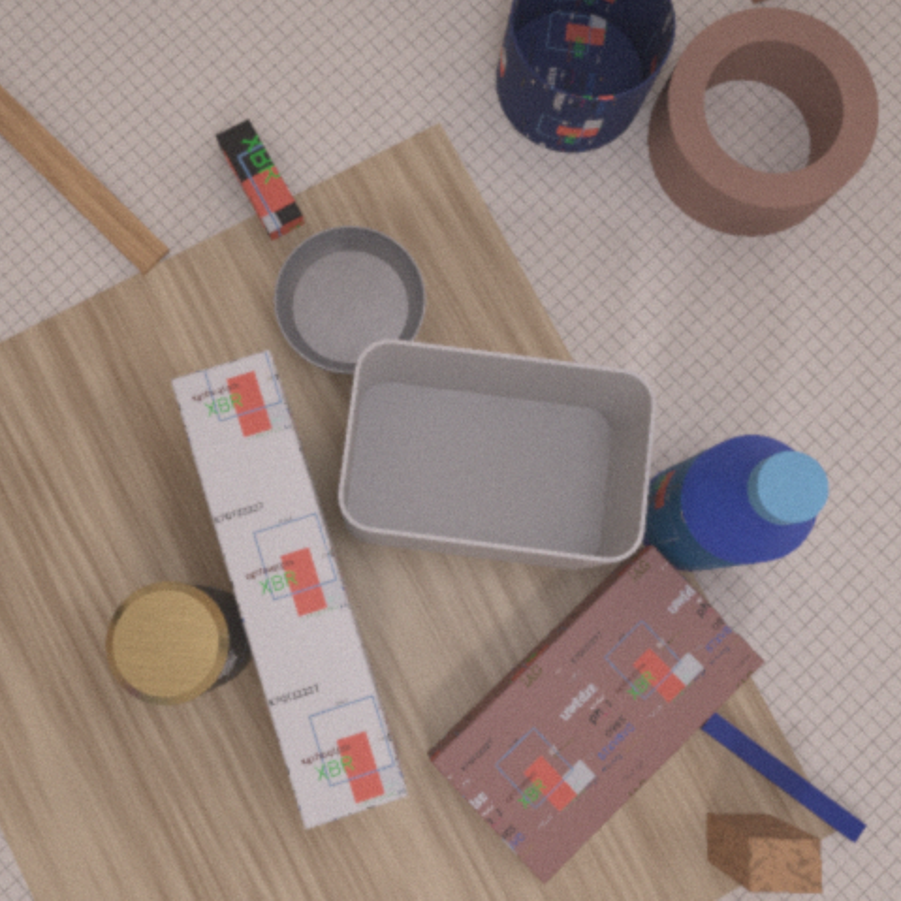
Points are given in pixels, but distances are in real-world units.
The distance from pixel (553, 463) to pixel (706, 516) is 132 mm.
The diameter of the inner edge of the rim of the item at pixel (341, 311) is 81 mm.
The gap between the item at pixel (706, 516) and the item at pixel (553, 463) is 16 mm.
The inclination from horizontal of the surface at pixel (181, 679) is 1°.
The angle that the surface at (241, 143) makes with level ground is 0°.
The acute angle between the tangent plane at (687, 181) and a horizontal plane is 90°.
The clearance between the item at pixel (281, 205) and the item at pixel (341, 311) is 14 mm.
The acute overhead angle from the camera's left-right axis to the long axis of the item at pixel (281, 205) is 61°.
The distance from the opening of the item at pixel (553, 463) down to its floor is 94 mm.
